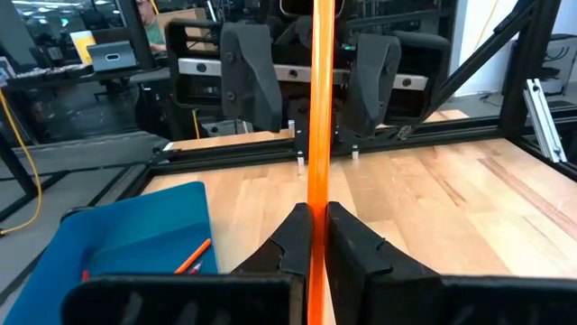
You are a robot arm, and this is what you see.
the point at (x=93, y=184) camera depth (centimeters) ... 236.5
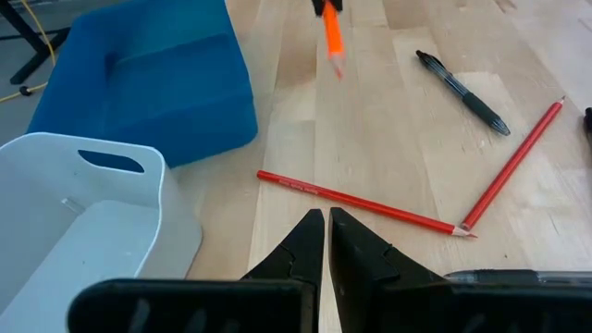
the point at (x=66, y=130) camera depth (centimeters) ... 28.0
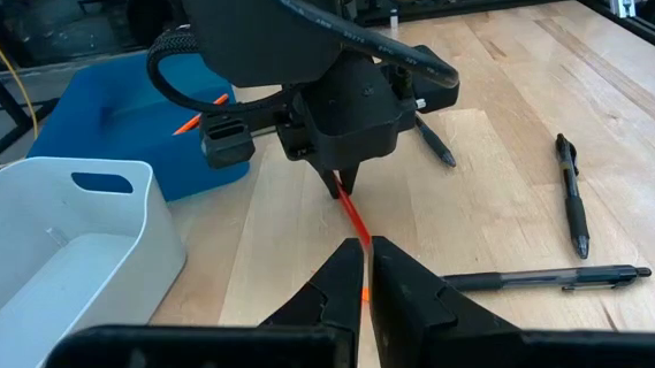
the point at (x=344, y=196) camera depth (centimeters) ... 31.5
